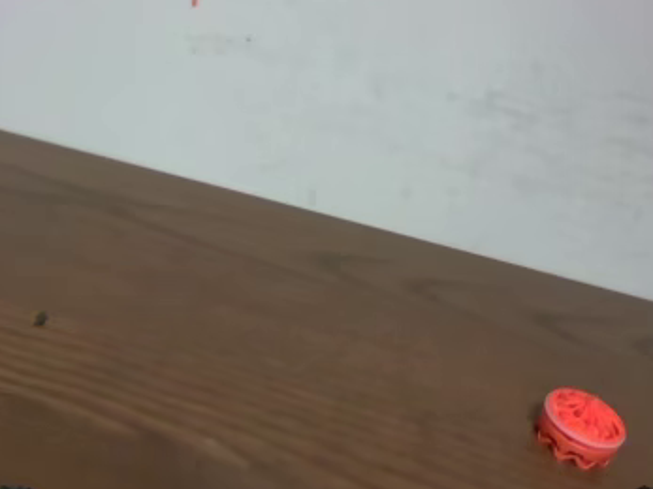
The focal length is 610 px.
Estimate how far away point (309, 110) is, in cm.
56.3
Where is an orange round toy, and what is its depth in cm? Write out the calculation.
Pixel: (582, 427)
Endpoints: (542, 415), (622, 442)
Span in the image = √((622 - 542)² + (442 - 415)²) = 84 px
Real span ≈ 5.0 cm
Distance = focal length × real span / span in the image = 610 × 5.0 / 84 = 36.3 cm
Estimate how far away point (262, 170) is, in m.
0.599
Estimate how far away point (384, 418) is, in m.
0.379
